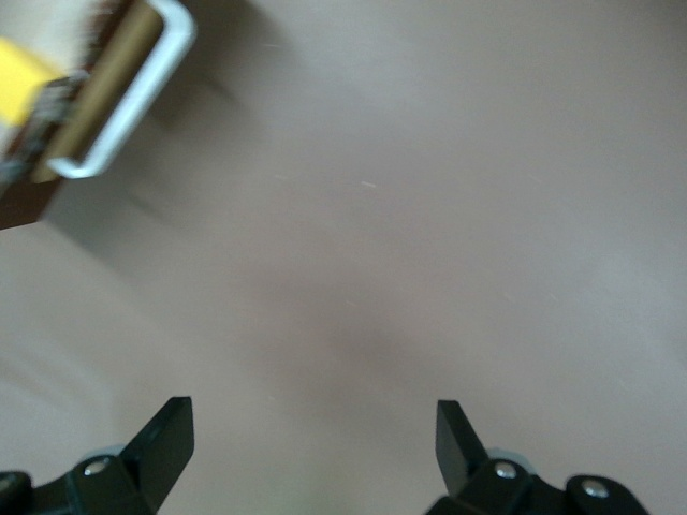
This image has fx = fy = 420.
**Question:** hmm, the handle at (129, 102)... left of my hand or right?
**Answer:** left

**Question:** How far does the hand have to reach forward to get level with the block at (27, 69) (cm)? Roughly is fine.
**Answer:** 18 cm

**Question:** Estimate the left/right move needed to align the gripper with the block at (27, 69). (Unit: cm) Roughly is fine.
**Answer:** 23 cm left

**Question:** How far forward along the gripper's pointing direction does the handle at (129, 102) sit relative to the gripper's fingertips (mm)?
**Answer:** 195 mm

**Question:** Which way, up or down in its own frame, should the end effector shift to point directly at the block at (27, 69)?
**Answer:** up

